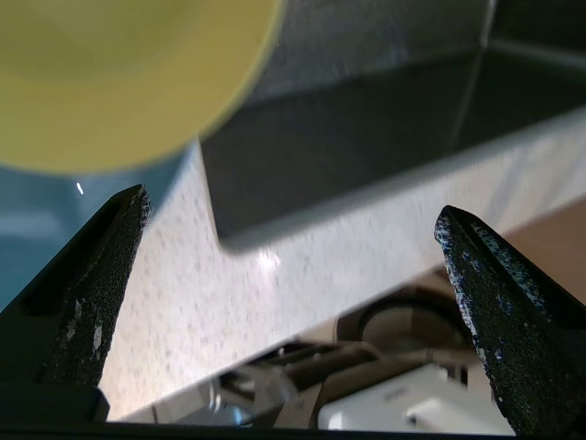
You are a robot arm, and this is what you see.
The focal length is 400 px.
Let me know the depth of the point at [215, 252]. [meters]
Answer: Looks like 0.246 m.
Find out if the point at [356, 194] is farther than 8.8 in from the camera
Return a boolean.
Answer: True
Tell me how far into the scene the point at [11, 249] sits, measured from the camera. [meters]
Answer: About 0.170 m.
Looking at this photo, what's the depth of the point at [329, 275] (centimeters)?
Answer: Approximately 31.9 cm.
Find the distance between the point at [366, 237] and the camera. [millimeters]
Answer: The point at [366, 237] sits about 322 mm away.
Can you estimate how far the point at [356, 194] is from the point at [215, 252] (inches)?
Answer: Just about 4.2 in.
